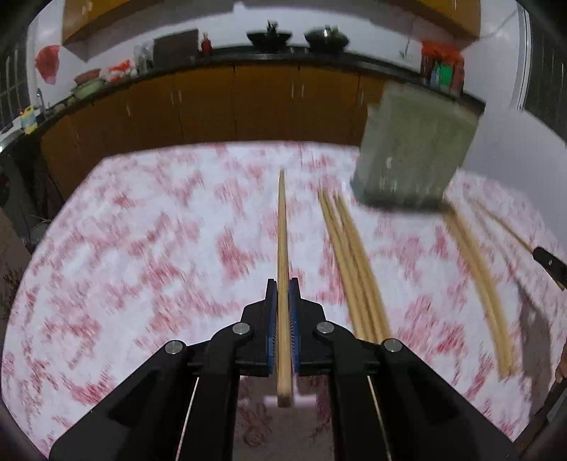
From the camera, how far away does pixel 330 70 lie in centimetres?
101.3

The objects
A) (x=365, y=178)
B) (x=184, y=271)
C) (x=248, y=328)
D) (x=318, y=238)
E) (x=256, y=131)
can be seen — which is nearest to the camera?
(x=248, y=328)

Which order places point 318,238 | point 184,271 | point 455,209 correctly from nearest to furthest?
point 184,271 → point 318,238 → point 455,209

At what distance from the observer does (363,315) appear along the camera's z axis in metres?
0.153

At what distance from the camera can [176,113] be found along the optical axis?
3.773 ft

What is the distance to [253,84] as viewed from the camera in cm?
107.3

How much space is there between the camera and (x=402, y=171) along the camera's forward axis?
212mm

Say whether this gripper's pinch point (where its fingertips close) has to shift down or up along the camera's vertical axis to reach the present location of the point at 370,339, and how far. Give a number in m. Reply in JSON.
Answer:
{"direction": "down", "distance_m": 0.046}

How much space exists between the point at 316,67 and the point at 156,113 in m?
1.056

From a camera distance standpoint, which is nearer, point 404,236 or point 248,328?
point 248,328

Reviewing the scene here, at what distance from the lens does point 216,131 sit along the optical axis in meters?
1.279

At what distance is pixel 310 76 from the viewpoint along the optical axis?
1042 millimetres

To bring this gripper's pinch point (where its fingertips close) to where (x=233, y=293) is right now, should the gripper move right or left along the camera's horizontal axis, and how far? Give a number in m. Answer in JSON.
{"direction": "left", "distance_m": 0.039}

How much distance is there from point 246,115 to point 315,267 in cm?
129.7

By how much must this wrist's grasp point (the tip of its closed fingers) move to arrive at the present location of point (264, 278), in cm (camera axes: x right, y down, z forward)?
(-1.5, 0.5, 4.6)

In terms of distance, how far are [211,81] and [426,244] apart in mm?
1354

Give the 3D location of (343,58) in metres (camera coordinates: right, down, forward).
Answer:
(0.419, -1.186, 1.125)

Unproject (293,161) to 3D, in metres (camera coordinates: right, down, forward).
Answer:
(0.016, -0.099, 0.307)

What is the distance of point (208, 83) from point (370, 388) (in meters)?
1.433

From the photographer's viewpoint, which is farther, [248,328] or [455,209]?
[455,209]

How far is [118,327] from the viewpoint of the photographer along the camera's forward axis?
129 mm

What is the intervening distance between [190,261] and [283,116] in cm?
128.6

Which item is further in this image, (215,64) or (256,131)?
(256,131)

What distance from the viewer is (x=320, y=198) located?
0.251 m

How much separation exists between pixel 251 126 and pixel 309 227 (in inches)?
49.80

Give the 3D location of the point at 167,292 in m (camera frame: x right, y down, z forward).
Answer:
(-0.096, 0.052, 0.159)

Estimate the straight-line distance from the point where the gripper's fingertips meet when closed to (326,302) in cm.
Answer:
5.2
